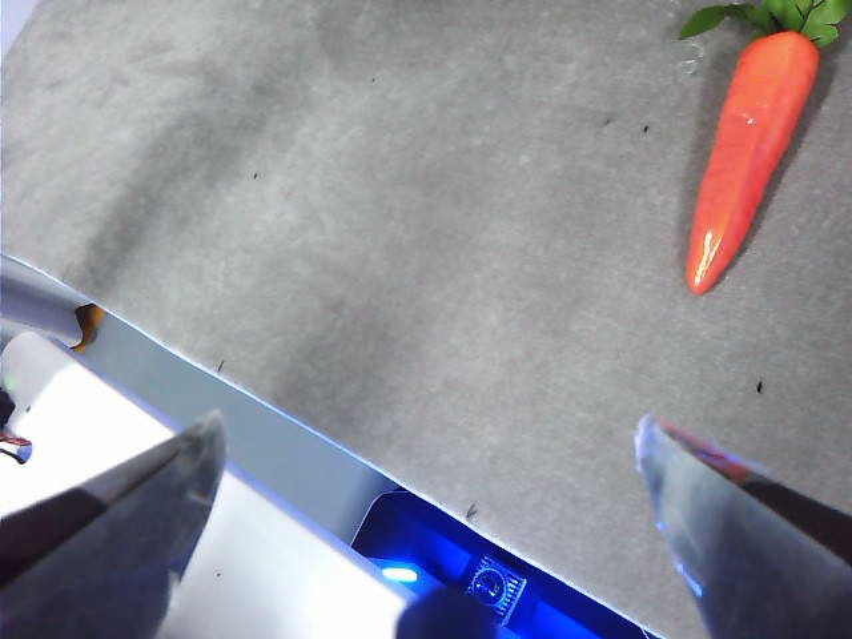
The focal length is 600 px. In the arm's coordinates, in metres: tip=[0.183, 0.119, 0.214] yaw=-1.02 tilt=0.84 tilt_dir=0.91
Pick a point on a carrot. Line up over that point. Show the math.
Carrot: pixel (776, 67)
Spot straight below the gripper: (578, 515)
Gap right in the picture ≈ 0.124 m
Gap up in the picture ≈ 0.208 m
Picture right, in the arm's axes = (cos(yaw), sin(yaw)) = (cos(-1.02), sin(-1.02)) = (0.523, -0.852)
Picture up, in the arm's axes = (-sin(yaw), cos(yaw)) = (0.852, 0.523)
Move = gap right × picture right + gap up × picture up = 0.124 × (0.523, -0.852) + 0.208 × (0.852, 0.523) = (0.242, 0.003) m
Target = tip + move = (0.183, 0.119) + (0.242, 0.003) = (0.425, 0.122) m
Length of the move = √(0.242² + 0.003²) = 0.242 m
Lined up to begin with (within 0.02 m)? 0.242 ≥ 0.02, so no
